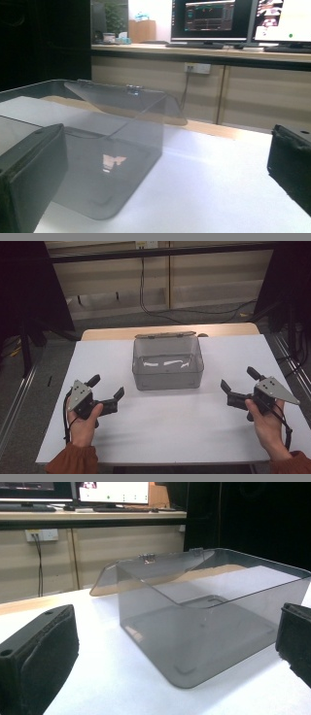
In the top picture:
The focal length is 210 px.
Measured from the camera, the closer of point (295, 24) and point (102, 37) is point (295, 24).
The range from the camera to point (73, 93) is 0.40m.
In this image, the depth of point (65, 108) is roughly 0.42m.
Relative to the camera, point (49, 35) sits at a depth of 1.42m.
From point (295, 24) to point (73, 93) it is 1.59m.
